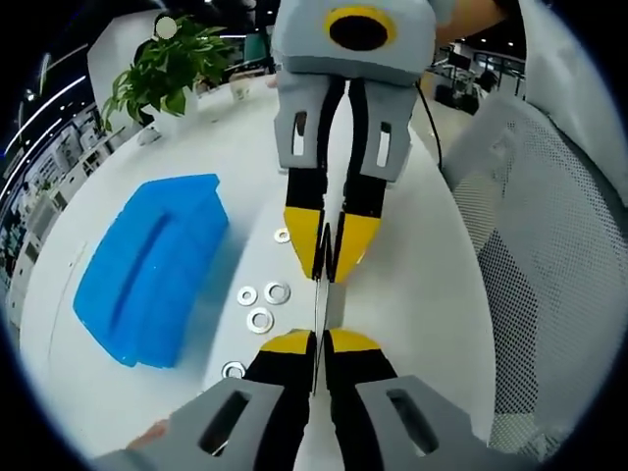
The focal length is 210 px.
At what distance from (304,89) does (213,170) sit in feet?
0.754

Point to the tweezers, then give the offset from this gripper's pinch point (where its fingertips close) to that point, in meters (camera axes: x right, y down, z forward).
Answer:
[319, 314], offset (-0.002, -0.004, 0.022)

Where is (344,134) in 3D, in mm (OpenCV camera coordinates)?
(47, -172, 318)

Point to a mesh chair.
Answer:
(554,246)

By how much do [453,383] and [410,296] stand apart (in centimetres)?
7.8

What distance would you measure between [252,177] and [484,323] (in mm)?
295

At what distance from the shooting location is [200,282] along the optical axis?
5.95 inches

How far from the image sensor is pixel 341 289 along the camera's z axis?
5.84 inches

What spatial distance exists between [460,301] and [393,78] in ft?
0.540

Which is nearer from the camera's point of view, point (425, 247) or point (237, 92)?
point (425, 247)

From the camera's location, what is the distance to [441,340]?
0.116 meters

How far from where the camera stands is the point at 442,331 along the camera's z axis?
120 mm

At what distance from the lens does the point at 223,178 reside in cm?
25.3

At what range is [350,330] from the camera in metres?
0.129

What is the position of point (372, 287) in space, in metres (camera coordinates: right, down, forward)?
(0.041, 0.038, 0.148)

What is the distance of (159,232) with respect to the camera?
19.3cm

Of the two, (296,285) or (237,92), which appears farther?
(237,92)

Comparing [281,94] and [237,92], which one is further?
[237,92]

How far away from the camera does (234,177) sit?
25.2cm
